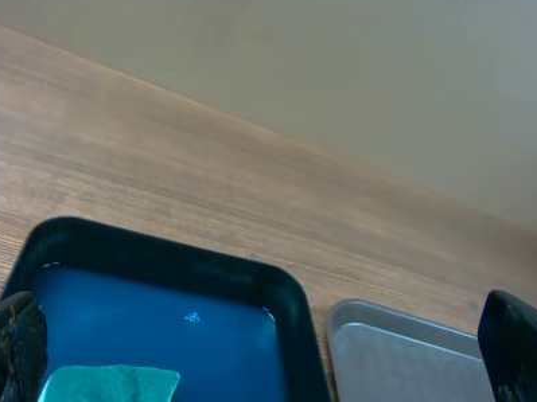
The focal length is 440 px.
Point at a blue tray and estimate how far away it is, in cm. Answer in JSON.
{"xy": [159, 303], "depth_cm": 30.2}
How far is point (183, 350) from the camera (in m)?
0.281
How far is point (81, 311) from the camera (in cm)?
27.2
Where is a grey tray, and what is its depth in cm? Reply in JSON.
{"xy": [404, 359], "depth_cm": 36.1}
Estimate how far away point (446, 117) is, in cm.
64.4
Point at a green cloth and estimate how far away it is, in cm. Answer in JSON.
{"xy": [78, 383], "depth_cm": 20.7}
